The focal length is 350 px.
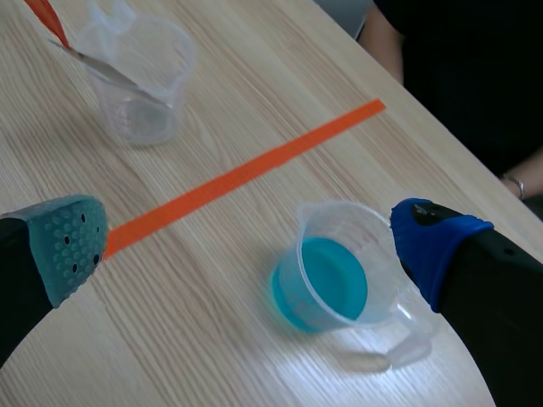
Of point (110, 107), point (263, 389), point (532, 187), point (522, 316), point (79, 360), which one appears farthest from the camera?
point (532, 187)

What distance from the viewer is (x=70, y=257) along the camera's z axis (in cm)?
9.4

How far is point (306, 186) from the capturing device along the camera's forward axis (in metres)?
0.377

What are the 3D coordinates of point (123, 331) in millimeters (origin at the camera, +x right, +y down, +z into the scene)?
(-111, 97, 265)

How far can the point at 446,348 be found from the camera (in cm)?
32.8

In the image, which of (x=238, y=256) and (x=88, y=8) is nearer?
(x=238, y=256)

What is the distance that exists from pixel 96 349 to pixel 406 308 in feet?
0.881

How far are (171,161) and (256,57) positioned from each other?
0.664 feet

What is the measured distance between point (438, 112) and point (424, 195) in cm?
27.8

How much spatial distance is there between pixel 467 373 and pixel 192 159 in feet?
1.104

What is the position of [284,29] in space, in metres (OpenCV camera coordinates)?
(0.019, -0.253, 0.503)

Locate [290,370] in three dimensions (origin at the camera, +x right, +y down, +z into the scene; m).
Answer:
(0.016, 0.136, 0.282)

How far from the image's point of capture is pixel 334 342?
0.992 ft

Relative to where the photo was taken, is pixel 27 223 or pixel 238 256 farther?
pixel 238 256

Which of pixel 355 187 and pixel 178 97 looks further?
pixel 355 187

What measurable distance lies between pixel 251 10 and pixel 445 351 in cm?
49.7

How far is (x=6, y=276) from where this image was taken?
77 mm

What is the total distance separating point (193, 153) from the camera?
35.9cm

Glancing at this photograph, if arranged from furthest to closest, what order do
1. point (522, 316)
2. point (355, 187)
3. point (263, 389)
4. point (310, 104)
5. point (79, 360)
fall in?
point (310, 104)
point (355, 187)
point (263, 389)
point (79, 360)
point (522, 316)

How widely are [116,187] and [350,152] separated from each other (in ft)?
0.853

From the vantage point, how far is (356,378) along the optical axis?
0.960 ft

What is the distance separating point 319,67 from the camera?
0.482 meters

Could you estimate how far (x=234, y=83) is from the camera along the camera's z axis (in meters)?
0.423
